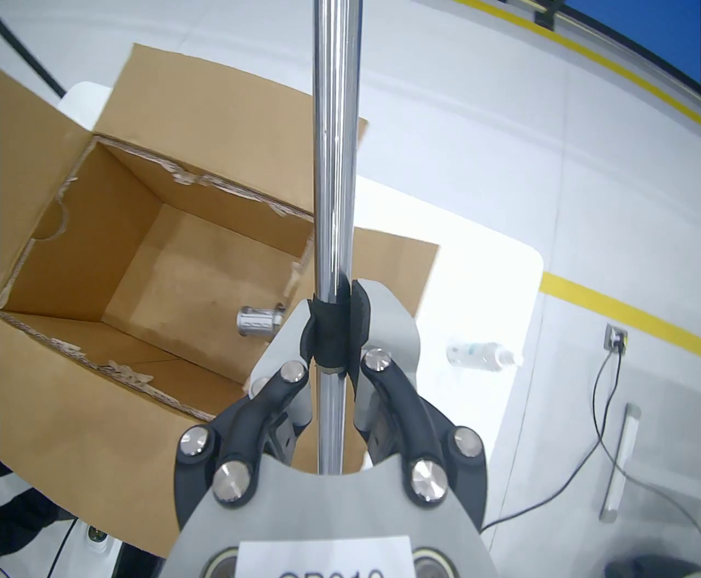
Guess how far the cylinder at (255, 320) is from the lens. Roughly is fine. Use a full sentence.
Looking through the camera, the cylinder at (255, 320) is about 36 centimeters away.
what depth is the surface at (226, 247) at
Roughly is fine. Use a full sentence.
The camera sees the surface at (226, 247) at a depth of 43 centimeters.
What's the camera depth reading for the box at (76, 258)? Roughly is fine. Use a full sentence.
The box at (76, 258) is at a depth of 32 centimeters.
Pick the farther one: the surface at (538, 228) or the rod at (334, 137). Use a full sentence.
Comparing the rod at (334, 137) and the surface at (538, 228), the more distant object is the surface at (538, 228).
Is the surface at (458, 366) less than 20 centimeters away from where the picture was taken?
nope
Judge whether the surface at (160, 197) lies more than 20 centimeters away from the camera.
yep
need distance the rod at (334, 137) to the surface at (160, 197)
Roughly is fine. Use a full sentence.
The surface at (160, 197) lies at a distance from the rod at (334, 137) of about 44 centimeters.
